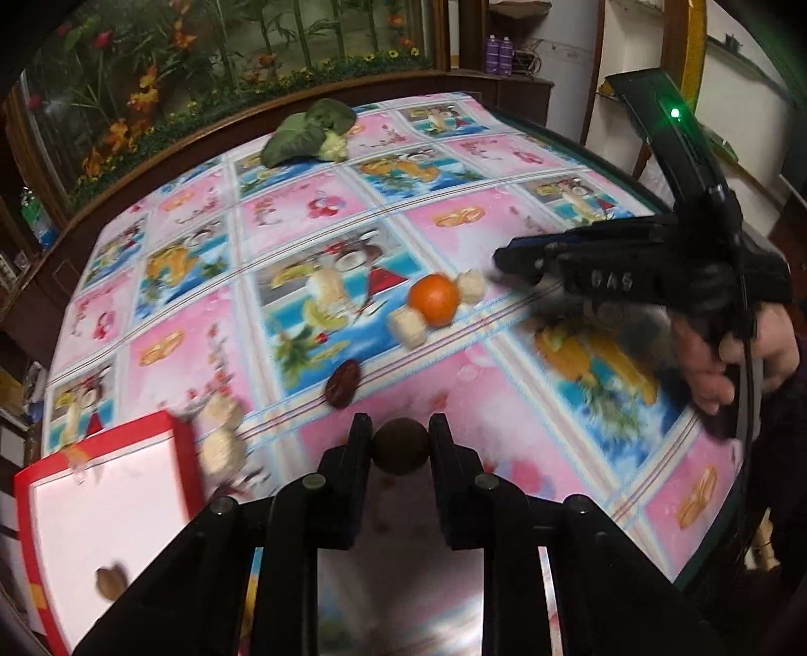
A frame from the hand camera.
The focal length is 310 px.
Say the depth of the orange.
17.6 cm
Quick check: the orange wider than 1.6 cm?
yes
